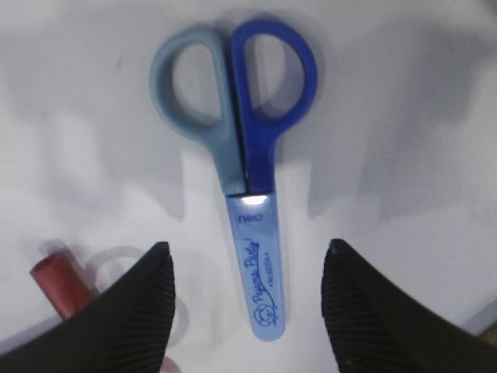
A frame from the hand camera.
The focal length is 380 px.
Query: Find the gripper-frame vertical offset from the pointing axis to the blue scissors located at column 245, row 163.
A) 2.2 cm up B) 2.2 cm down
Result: A
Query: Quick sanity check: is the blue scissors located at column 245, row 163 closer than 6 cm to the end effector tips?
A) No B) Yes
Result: B
